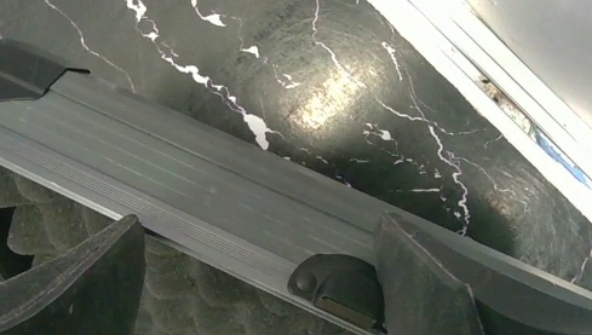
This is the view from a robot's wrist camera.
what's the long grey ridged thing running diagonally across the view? a grey metal rail or track
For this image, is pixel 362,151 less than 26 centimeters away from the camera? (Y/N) N
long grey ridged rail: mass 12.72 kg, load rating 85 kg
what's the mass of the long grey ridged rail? 12.72 kg
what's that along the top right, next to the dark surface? a white frame or track with a groove
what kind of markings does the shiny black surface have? It has irregular white veins running through it, like marble.
